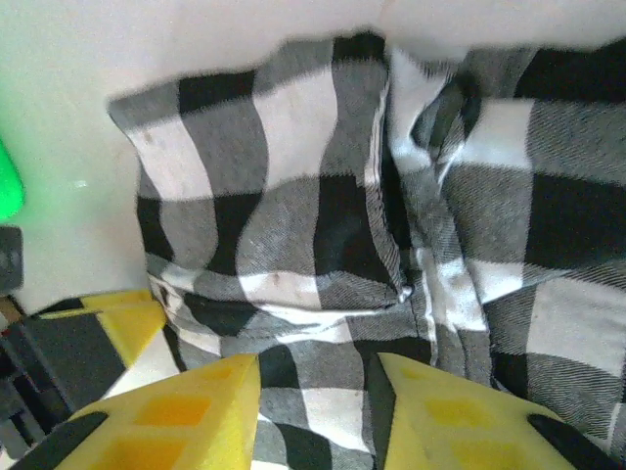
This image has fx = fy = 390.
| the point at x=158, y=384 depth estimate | 0.075 metres. |
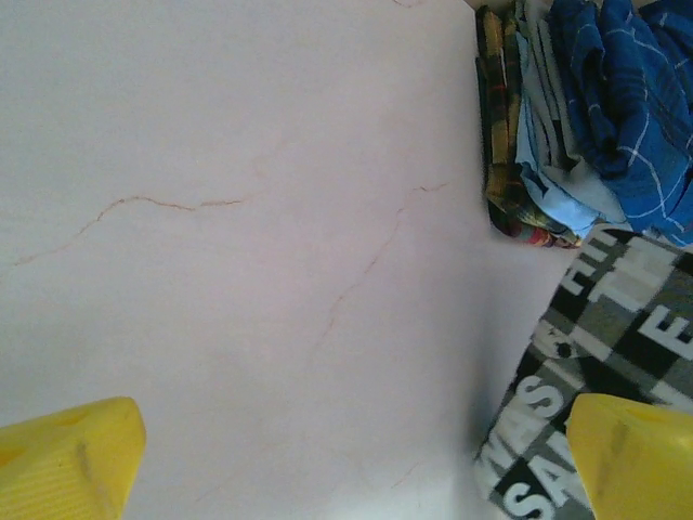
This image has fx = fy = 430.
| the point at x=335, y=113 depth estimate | 0.321 metres. |
